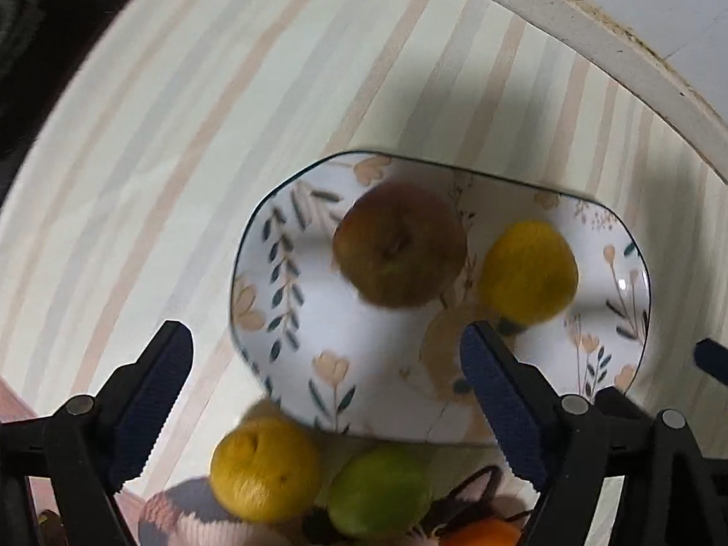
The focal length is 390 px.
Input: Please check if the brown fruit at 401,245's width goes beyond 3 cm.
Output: Yes
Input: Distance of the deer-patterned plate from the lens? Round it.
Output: 21 cm
